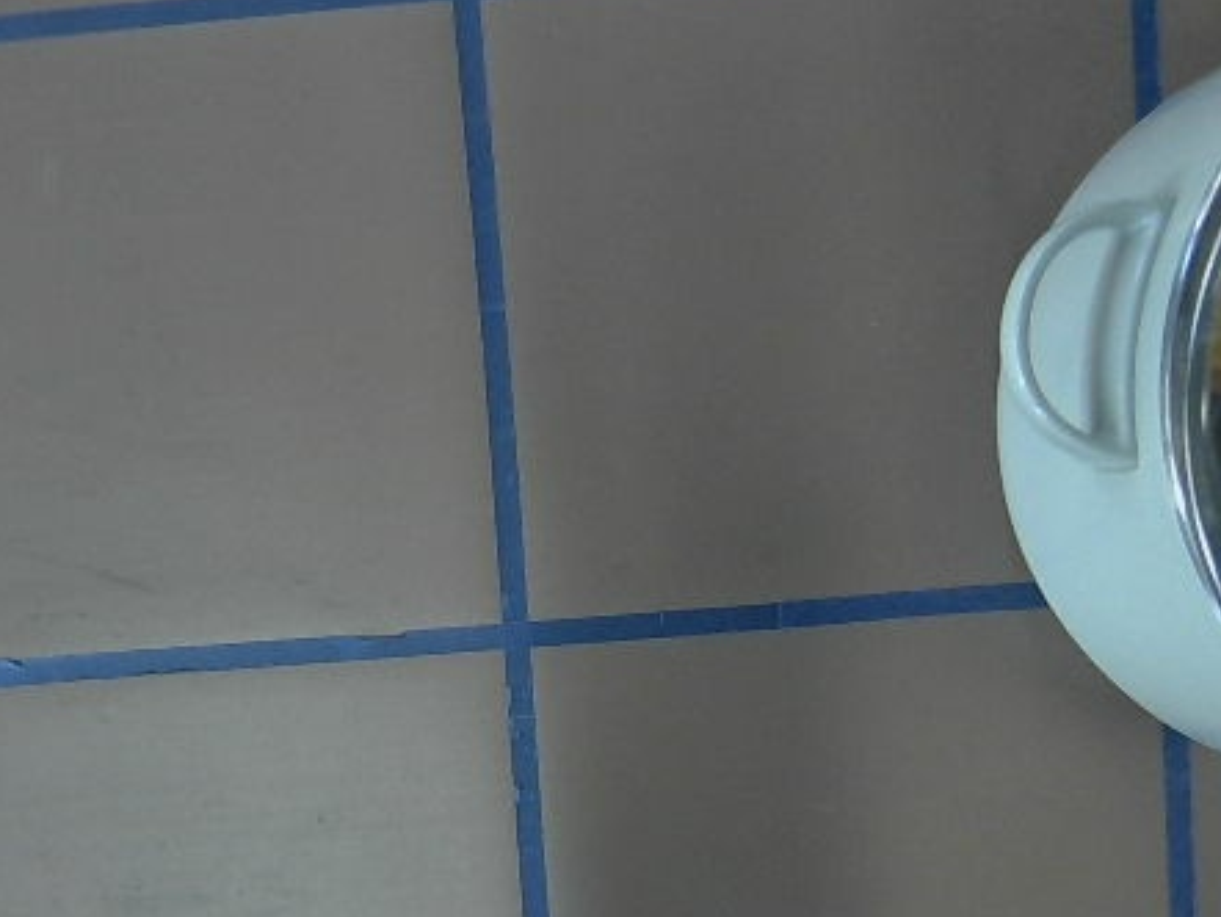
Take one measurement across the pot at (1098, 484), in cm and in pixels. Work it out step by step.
Actual size: about 19.4 cm
Edges: (1176, 95), (1176, 730)
Size in the image = 730 - 95 = 635 px
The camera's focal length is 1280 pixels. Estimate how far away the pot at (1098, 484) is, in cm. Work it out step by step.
Depth = focal length * actual size / size in the image = 1280 * 19.4 / 635 = 39.1 cm
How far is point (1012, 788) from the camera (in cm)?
47.2
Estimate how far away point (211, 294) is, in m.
0.472
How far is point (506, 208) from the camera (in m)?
0.466
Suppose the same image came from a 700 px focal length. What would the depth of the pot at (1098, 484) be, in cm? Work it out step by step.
Depth = focal length * actual size / size in the image = 700 * 19.4 / 635 = 21.4 cm
